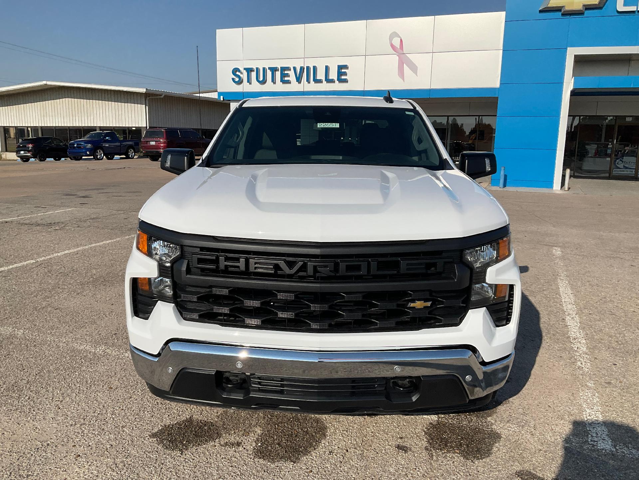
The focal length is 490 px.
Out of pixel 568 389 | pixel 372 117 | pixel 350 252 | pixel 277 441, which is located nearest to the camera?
pixel 350 252

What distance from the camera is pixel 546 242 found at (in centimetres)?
778

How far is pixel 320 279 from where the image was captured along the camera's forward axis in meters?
2.13

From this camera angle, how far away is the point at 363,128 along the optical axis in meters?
3.69

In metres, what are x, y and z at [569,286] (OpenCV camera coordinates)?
(2.80, 0.52, 5.43)

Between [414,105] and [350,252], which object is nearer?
[350,252]

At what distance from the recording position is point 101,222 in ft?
28.7

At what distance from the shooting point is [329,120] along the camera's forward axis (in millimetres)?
3717

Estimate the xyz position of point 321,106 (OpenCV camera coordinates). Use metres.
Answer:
(0.02, -1.06, 3.88)

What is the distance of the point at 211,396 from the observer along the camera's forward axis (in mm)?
2197

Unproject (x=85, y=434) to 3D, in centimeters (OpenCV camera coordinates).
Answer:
(-126, 104, 261)

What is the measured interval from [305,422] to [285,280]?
106 centimetres

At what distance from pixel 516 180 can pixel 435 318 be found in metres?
16.9

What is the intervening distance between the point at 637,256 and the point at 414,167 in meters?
5.40

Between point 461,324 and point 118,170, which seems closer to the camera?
point 461,324

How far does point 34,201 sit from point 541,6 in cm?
1611

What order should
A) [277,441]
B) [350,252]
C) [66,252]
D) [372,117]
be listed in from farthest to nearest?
[66,252] → [372,117] → [277,441] → [350,252]

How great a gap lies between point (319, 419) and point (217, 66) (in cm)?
2099

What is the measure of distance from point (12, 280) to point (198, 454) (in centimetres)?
397

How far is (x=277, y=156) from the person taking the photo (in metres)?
3.50

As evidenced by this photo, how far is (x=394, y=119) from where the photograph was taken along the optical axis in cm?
379

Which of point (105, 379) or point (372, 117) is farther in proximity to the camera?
point (372, 117)

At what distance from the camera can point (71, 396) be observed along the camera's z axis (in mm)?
2979
